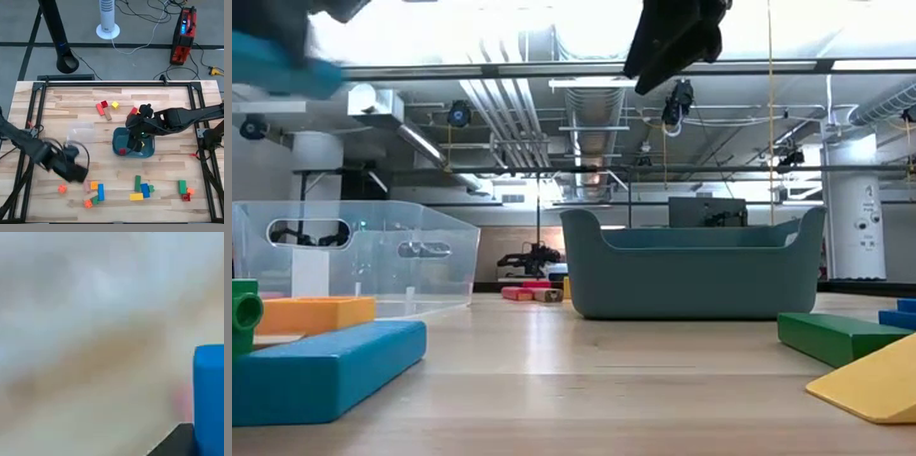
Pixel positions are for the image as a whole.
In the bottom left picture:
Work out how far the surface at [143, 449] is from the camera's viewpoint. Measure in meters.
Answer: 0.251
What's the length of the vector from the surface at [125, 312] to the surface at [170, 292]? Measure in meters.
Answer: 0.031
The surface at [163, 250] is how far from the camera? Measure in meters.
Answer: 0.239
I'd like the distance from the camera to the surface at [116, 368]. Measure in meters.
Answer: 0.244
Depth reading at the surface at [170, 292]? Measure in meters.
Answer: 0.243
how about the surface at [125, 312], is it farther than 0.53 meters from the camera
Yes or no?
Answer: no
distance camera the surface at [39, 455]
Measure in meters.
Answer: 0.246
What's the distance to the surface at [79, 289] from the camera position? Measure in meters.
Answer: 0.238
